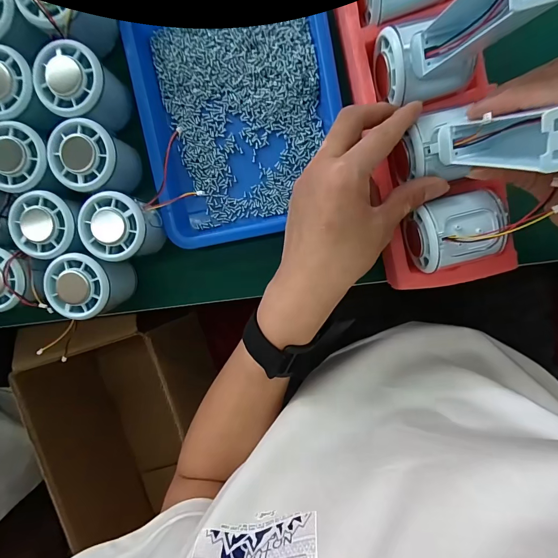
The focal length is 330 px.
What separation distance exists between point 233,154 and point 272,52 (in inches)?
3.63

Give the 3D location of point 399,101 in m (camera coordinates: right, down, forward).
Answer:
(0.090, -0.132, 0.246)

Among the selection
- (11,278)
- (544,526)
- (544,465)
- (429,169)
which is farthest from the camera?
(11,278)

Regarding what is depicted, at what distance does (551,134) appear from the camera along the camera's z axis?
0.140 metres

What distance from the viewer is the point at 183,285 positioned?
0.380 metres

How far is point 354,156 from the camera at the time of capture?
0.681ft

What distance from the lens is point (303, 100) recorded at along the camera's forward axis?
0.295 metres

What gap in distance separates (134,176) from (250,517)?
296mm

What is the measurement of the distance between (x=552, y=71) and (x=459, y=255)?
115 millimetres

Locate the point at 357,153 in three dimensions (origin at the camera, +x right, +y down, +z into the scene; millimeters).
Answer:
(49, -79, 209)

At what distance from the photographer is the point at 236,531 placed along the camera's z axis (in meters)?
0.191

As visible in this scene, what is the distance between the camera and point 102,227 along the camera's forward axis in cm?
27.3

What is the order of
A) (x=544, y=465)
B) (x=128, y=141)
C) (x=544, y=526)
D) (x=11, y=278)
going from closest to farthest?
(x=544, y=526), (x=544, y=465), (x=11, y=278), (x=128, y=141)

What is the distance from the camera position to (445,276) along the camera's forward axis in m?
0.271

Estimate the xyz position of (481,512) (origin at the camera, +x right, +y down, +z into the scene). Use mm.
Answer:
(96, 111, 157)

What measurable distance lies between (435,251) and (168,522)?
11.17 inches

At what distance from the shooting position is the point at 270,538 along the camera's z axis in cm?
17.8

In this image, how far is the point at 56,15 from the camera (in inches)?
10.04

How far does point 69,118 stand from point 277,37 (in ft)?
0.617

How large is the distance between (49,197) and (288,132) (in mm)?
212

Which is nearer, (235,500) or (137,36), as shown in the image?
(235,500)

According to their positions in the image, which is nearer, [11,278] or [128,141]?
[11,278]

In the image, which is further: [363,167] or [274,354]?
[274,354]
